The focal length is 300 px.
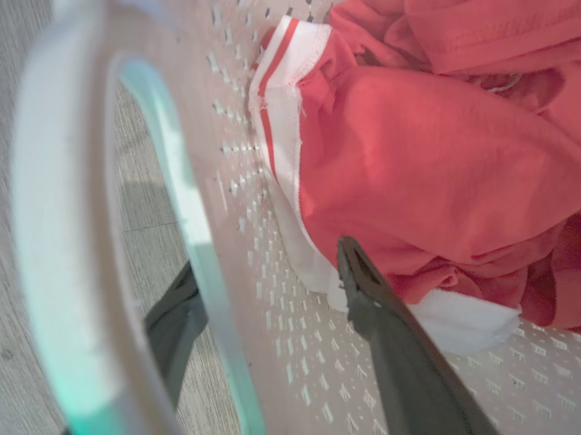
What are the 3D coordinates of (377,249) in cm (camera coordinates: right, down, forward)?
(4.4, 1.6, 15.0)

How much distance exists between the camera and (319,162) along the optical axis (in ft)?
0.449

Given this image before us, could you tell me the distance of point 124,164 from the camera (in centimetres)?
19.8

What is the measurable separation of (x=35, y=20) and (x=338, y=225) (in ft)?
0.746

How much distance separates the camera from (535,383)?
144mm

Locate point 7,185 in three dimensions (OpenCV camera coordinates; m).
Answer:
(-0.200, -0.023, 0.199)

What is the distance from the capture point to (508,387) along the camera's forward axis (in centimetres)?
14.5

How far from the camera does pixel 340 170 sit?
0.444 ft

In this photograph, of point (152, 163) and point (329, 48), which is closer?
point (329, 48)

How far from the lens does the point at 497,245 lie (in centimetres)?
14.4

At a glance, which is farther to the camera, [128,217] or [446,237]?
[128,217]

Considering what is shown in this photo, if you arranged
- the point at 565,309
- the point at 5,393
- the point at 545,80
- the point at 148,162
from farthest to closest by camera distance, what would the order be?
the point at 5,393
the point at 148,162
the point at 565,309
the point at 545,80

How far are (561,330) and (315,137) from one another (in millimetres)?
177

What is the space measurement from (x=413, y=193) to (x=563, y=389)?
0.397 ft

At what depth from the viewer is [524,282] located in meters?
0.166

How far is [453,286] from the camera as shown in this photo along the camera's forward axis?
0.160 meters

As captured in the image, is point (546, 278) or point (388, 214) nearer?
point (388, 214)

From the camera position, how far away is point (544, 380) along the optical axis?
0.145 meters

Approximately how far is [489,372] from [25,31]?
340mm

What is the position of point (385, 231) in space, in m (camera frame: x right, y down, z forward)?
(0.047, 0.007, 0.145)

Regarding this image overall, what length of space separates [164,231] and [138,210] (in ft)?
0.076

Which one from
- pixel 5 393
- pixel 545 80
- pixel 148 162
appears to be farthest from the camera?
pixel 5 393

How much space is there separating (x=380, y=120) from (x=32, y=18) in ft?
0.735
